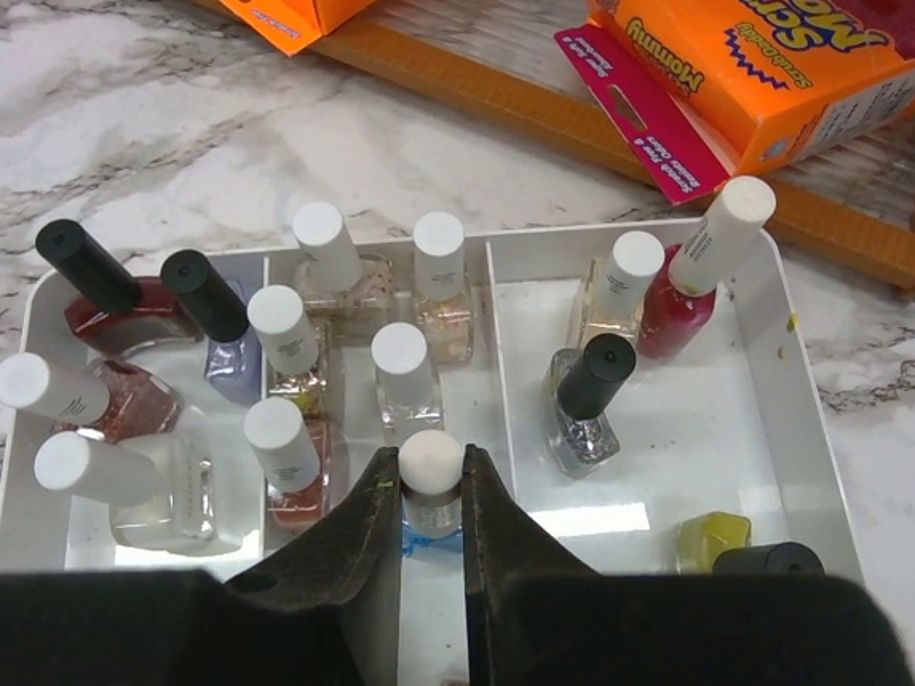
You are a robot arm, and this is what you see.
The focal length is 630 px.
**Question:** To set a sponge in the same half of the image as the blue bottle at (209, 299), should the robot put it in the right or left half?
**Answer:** Left

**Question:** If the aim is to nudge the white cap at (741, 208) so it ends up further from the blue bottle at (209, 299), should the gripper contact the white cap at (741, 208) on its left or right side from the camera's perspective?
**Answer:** Left

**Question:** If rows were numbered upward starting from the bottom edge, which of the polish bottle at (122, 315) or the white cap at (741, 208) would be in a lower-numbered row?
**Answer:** The polish bottle

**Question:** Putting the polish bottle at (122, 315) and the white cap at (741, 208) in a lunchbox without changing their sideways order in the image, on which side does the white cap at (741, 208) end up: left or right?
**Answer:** Right

